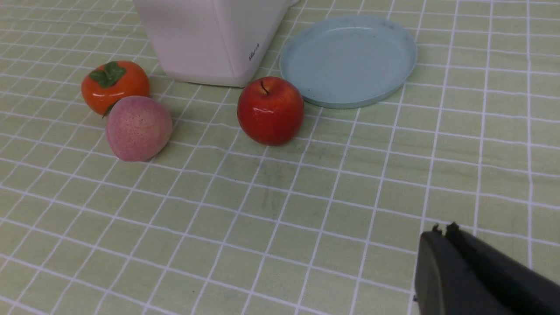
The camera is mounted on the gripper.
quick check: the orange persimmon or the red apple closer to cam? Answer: The red apple.
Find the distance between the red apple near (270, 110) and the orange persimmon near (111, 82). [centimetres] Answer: 24.1 centimeters.
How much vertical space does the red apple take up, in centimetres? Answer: 7.0 centimeters.
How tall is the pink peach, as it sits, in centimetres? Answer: 7.2 centimeters.
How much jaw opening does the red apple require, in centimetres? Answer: 7.5 centimeters.
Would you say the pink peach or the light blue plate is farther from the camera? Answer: The light blue plate.
